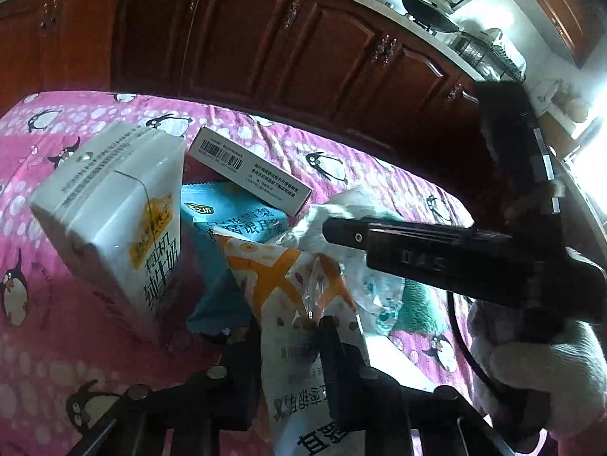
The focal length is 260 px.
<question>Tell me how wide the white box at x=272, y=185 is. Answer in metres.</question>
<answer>~0.026 m</answer>
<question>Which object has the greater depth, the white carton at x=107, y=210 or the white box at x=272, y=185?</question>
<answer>the white box</answer>
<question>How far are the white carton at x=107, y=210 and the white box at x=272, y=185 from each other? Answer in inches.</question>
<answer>~5.6 in</answer>
